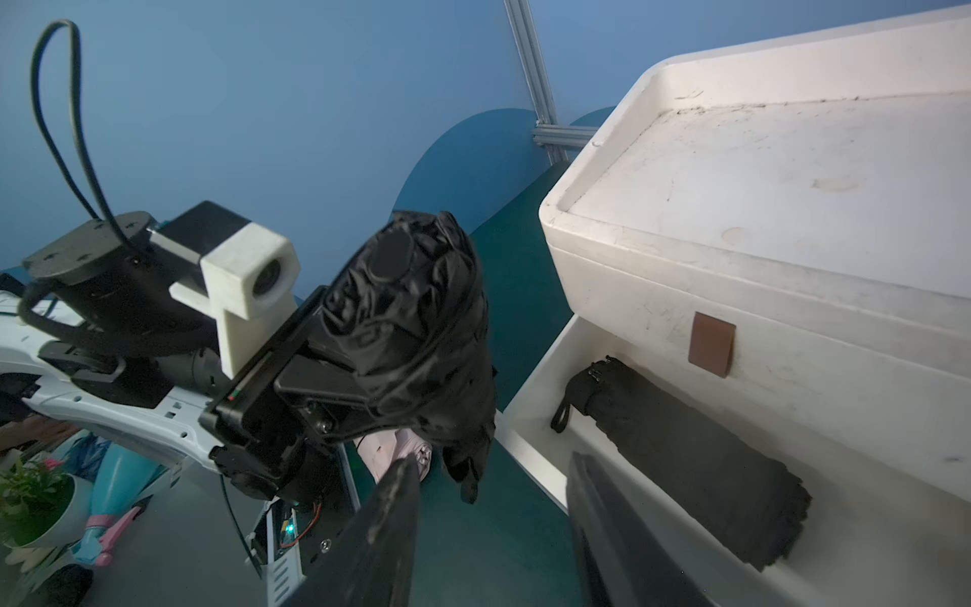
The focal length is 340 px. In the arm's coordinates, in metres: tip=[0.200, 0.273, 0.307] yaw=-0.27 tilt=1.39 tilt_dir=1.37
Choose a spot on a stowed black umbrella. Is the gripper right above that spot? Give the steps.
Stowed black umbrella: at (682, 446)
Going straight down, the gripper lands at: (546, 557)
Error right in the picture ≈ 0.079 m
Error up in the picture ≈ 0.082 m
Picture right, in the arm's axes = (cos(yaw), sin(yaw)) = (cos(-0.27), sin(-0.27)) = (0.964, -0.267)
Picture up, in the arm's axes = (-sin(yaw), cos(yaw)) = (0.267, 0.964)
Move = error right × picture right + error up × picture up = 0.079 × (0.964, -0.267) + 0.082 × (0.267, 0.964) = (0.098, 0.058) m
Goal = tip + move = (0.200, 0.273) + (0.098, 0.058) = (0.298, 0.331) m
Distance to move = √(0.098² + 0.058²) = 0.114 m
Lined up (within 0.02 m)? 0.114 ≥ 0.02, so no
